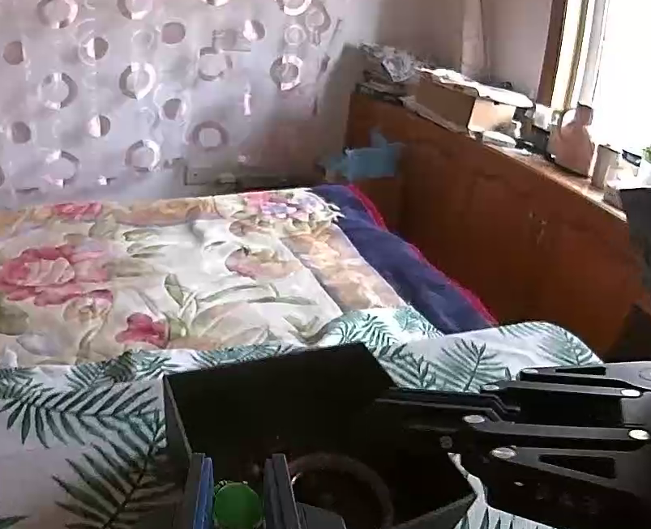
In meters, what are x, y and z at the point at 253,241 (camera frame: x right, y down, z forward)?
(-0.173, -0.056, 1.201)

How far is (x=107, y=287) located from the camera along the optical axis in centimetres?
92.1

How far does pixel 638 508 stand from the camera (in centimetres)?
10.6

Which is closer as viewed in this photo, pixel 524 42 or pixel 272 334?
pixel 272 334

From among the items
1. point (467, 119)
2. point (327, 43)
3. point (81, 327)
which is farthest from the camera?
point (327, 43)

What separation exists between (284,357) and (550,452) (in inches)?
6.94

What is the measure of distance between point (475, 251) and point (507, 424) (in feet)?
5.37

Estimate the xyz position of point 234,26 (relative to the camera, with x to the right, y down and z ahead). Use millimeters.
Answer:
(-324, -980, 1844)

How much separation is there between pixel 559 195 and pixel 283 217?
0.83m

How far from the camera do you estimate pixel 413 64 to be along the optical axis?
2029 mm

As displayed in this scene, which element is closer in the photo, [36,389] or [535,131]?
[36,389]

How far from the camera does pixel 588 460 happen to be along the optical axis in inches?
5.17

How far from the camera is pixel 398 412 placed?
0.19 m

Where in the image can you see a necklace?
(238, 508)

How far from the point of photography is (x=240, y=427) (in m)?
0.28

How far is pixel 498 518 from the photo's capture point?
0.27 metres

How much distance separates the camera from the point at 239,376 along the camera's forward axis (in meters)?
0.27

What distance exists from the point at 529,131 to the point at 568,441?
187.7 cm
